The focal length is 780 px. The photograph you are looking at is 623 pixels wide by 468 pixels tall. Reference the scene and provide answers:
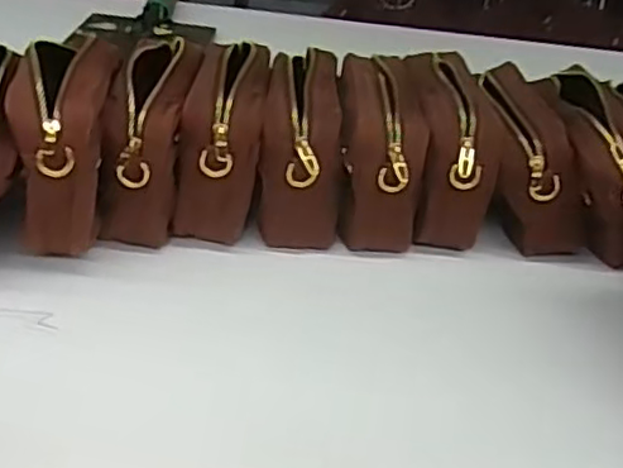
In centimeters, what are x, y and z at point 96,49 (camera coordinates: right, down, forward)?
(-16.9, -14.5, 60.7)

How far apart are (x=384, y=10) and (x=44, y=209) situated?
8.180 feet

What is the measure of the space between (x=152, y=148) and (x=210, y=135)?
0.146 feet

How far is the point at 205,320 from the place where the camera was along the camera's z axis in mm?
570

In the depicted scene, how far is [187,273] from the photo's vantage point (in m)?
0.588

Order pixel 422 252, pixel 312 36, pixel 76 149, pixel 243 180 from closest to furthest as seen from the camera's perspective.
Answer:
pixel 76 149 < pixel 243 180 < pixel 422 252 < pixel 312 36

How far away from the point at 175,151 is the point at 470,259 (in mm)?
264

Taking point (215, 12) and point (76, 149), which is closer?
point (76, 149)

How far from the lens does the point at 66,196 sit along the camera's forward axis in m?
0.534

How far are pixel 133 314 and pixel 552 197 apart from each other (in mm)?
343

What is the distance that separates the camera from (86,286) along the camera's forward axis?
22.03 inches

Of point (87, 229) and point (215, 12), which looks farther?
point (215, 12)

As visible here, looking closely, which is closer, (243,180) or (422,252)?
(243,180)

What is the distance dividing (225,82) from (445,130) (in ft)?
0.572

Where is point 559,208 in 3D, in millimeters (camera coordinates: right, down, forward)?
(206, -22, 662)

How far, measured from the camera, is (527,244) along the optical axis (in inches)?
26.38

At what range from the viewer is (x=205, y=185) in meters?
0.594

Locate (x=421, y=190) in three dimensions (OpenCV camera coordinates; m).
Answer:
(0.089, -0.035, 0.638)

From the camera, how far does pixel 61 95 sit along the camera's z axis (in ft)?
1.749

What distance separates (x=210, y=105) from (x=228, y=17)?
0.690 m

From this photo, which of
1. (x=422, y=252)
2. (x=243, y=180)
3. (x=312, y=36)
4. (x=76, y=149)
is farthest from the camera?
(x=312, y=36)

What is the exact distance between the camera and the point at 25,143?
1.708 ft

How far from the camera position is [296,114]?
59.2 cm
